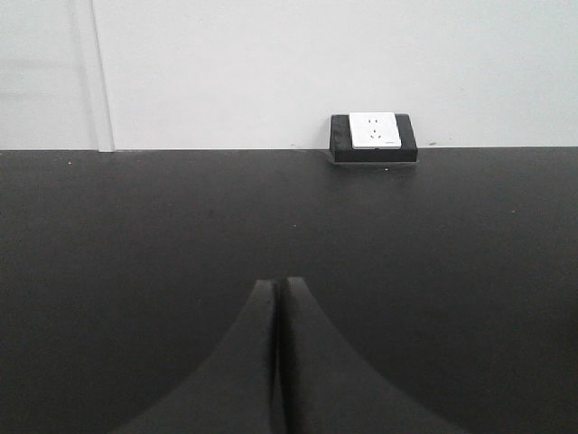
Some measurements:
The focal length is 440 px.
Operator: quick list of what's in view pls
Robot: black tabletop, white wall, power socket, gripper fingers
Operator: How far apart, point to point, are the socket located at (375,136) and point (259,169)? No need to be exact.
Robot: About 22 centimeters
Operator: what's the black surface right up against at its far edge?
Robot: a white wall
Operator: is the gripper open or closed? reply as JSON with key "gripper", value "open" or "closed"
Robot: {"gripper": "closed"}
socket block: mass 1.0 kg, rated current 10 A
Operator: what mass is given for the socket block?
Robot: 1.0 kg
